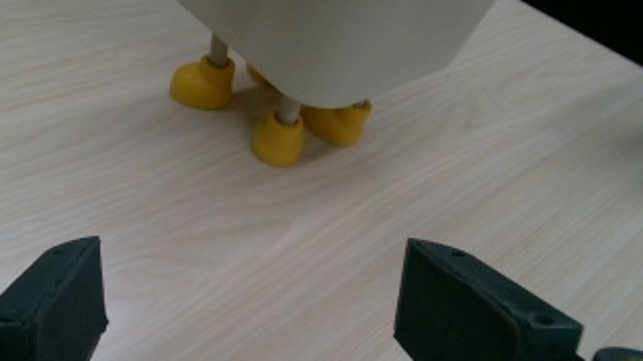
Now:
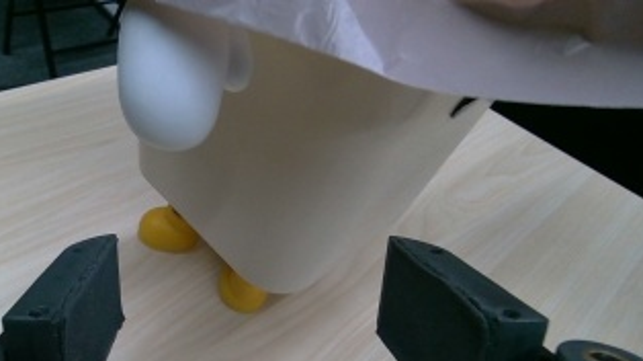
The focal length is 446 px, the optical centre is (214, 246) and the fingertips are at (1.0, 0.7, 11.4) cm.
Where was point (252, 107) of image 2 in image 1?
out of view
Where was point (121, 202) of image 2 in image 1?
[153, 64]
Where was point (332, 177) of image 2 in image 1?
out of view
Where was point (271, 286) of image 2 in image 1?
[306, 97]
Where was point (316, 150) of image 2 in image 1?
out of view
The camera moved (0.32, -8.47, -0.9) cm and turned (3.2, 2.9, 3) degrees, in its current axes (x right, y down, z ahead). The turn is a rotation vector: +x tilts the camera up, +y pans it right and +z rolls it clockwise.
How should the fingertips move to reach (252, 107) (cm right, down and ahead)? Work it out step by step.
Match in image 1: out of view, so can't triangulate
Estimated depth ≈ 17.6 cm
Right of the camera = (x − centre x) × depth / focal length = (252 − 214) × 17.6 / 446 = 1.5 cm
Down from the camera = (y − centre y) × depth / focal length = (107 − 246) × 17.6 / 446 = -5.5 cm
From the fingertips = (right, down, depth) − fingertips = (1.5, -5.5, 17.6) − (1.0, 0.7, 11.4) = (0.5, -6.2, 6.2) cm
Would closing now pinch that exact spot? no
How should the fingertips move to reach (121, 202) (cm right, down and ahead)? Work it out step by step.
Match in image 1: (153, 64)
Lens distortion: small
Without the rotation = (153, 64) rotated by (-3.2, -2.9, -3) degrees = (123, 95)
Shift in y = 95 − 202 = -107 px
Pixels from centre = 95 − 246 = -151 px
Depth = (focal length × move down − pixels from centre × move ahead) / shift = (446 × (-8.47) − (-151) × (-0.9)) / (-107) = (-3777.62 − 135.9) / (-107) = -3913.52 / (-107) = 36.6 cm
Right of the camera = (x − centre x) × depth / focal length = (121 − 214) × 36.6 / 446 = -7.6 cm
Down from the camera = (y − centre y) × depth / focal length = (202 − 246) × 36.6 / 446 = -3.6 cm
From the fingertips = (right, down, depth) − fingertips = (-7.6, -3.6, 36.6) − (1.0, 0.7, 11.4) = (-8.6, -4.3, 25.2) cm
Would closing now pinch that exact spot? no
